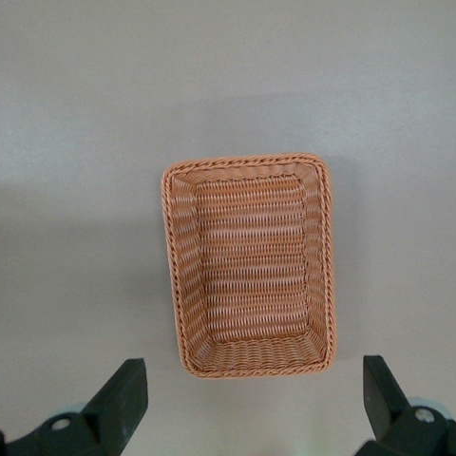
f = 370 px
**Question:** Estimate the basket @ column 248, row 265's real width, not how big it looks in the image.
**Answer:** 24.1 centimeters.

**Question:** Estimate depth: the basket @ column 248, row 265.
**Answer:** 60.1 centimeters.

